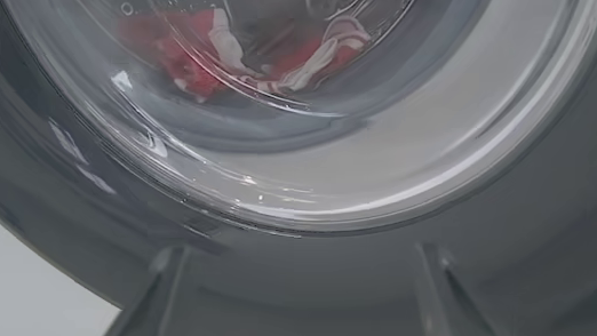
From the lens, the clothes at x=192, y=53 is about 39.3 cm away.
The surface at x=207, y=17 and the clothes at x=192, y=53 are 2.7 cm apart.
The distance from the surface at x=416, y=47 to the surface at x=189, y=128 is 16.3 cm.
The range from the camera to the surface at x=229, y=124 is 38.1 cm.
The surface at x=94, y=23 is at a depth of 35.1 cm.
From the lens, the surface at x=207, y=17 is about 39.2 cm away.
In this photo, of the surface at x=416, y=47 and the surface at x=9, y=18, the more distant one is the surface at x=416, y=47.
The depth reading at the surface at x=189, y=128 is 37.5 cm.
